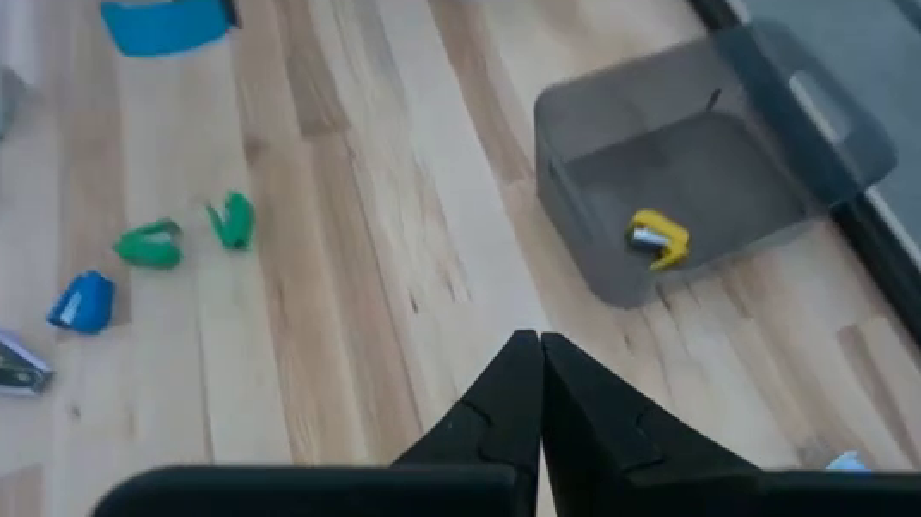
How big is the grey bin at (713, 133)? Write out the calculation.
Physical size: about 20.7 cm
Opposite edges: (550, 217), (836, 81)
Size in the image = sqrt((836 - 550)^2 + (217 - 81)^2) = 317 px
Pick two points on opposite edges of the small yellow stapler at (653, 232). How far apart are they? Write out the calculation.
Physical size: about 4.3 cm
Opposite edges: (636, 212), (677, 260)
Size in the image = sqrt((677 - 636)^2 + (260 - 212)^2) = 63 px
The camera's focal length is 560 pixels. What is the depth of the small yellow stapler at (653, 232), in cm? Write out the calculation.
Depth = focal length * physical size / size in the image = 560 * 4.3 / 63 = 38.2 cm
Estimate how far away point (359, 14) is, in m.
0.49
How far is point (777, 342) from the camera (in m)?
0.37
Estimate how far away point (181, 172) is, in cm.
41.6
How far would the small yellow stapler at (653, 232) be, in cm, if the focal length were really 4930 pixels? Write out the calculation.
Depth = focal length * physical size / size in the image = 4930 * 4.3 / 63 = 336.5 cm
